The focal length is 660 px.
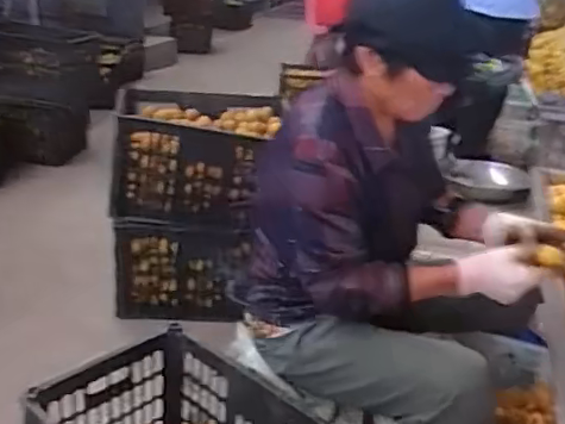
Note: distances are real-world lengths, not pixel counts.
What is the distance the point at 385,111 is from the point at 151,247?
827 mm

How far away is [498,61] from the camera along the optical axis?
90.3 centimetres

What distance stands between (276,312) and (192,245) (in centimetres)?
52.8

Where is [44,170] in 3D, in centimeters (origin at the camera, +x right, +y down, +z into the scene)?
(-91.9, -15.9, 251.8)

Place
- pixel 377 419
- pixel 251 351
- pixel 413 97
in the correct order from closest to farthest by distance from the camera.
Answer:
pixel 413 97 < pixel 377 419 < pixel 251 351

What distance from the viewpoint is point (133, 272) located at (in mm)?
1686

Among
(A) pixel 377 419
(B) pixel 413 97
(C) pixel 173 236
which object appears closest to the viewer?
(B) pixel 413 97

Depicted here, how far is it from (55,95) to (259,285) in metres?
1.581

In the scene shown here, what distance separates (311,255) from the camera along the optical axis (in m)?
1.043

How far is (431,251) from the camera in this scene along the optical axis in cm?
121.6

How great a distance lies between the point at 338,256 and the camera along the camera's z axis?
1.014 metres

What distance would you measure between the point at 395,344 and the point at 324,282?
0.142 meters

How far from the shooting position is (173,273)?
5.529ft

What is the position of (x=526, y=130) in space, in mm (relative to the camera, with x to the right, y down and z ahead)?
(951, -318, 2651)

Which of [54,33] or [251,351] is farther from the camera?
[54,33]

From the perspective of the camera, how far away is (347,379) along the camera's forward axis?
1.083m

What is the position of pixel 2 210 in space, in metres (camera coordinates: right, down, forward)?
(-1.006, -0.006, 2.338)

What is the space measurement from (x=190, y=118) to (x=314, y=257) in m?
0.883

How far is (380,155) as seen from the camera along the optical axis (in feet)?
3.384

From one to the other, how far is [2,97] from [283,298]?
5.756 feet

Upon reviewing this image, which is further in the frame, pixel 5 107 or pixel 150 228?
pixel 5 107

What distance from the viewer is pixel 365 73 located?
3.230 feet

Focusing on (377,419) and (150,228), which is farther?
(150,228)
